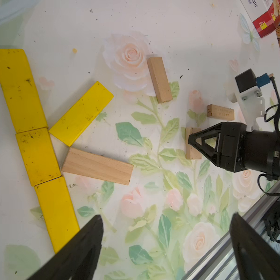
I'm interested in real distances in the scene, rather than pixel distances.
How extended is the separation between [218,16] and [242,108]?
29.9 centimetres

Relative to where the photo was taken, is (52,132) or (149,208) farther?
(149,208)

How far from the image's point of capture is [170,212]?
0.280 metres

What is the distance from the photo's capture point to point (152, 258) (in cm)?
26.3

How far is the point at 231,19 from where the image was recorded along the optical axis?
1.256ft

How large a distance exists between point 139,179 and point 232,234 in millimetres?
186

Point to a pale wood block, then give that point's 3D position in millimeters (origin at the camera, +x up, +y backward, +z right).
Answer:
(192,154), at (-27, -294, 103)

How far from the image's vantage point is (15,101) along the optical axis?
0.676 ft

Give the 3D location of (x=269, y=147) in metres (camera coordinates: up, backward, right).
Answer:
(-0.009, -0.175, 0.166)

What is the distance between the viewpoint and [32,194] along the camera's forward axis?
0.716 feet

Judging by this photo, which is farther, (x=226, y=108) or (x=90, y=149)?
(x=226, y=108)

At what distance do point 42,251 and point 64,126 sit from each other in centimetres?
14.4

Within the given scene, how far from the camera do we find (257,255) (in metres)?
0.061

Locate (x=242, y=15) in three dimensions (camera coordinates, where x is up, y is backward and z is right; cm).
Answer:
(34.2, -40.2, 29.8)

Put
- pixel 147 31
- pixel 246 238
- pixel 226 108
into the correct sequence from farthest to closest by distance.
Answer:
pixel 226 108, pixel 147 31, pixel 246 238

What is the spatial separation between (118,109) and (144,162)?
92mm

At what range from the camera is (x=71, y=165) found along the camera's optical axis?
22.0 centimetres

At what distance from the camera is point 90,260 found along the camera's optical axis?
9.0 cm
